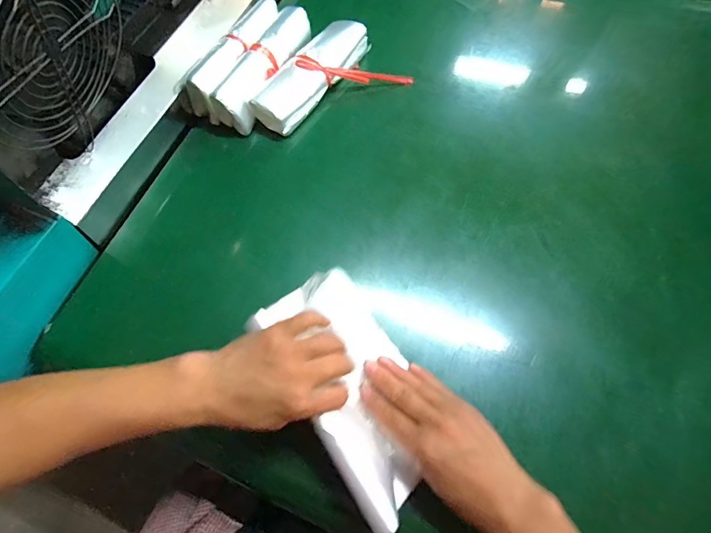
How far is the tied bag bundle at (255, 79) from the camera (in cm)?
57.7
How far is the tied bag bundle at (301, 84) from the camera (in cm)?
57.7
